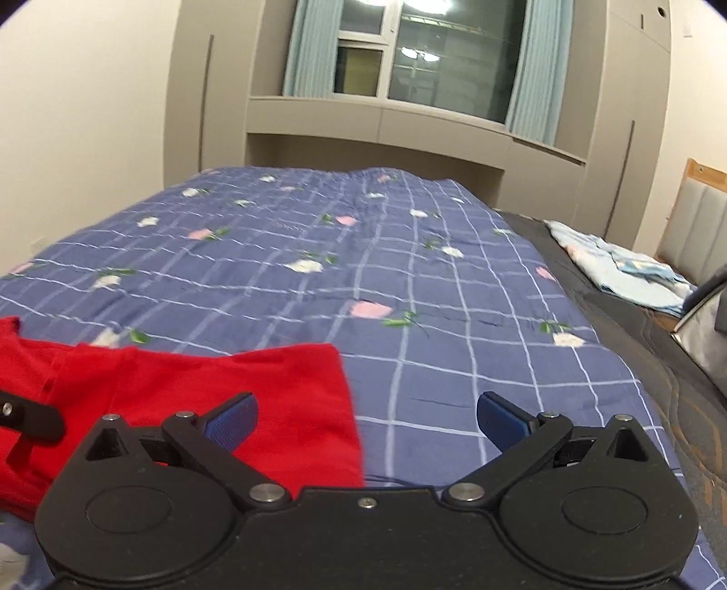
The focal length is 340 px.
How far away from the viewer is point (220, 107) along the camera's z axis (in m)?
1.41

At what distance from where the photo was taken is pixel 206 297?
0.36 metres

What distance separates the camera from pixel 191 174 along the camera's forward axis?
1.60 m

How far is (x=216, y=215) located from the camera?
60.5 centimetres

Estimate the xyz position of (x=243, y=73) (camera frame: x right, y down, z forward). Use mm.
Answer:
(-634, -1212, 1319)

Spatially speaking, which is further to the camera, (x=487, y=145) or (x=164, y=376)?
(x=487, y=145)

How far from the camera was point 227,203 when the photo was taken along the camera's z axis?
0.69 m

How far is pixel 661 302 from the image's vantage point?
0.63m

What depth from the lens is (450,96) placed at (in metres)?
1.97

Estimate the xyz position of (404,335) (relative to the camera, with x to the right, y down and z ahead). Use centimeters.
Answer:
(3.3, 2.1, 31.9)

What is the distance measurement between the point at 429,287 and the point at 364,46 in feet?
7.03

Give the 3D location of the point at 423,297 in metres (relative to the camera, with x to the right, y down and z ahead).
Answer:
(0.066, -0.018, 0.405)

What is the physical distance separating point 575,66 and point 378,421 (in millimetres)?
2338

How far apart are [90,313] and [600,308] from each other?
0.81 m

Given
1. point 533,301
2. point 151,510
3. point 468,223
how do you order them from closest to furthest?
1. point 151,510
2. point 533,301
3. point 468,223

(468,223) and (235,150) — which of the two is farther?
(235,150)

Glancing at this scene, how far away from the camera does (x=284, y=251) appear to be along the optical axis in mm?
493

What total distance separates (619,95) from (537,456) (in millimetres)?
2125

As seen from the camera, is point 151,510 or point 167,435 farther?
point 167,435

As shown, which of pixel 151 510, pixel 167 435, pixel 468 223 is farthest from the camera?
pixel 468 223

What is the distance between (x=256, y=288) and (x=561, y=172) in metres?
1.73

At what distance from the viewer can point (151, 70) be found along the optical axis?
45.22 inches

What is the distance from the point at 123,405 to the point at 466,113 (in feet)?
8.20
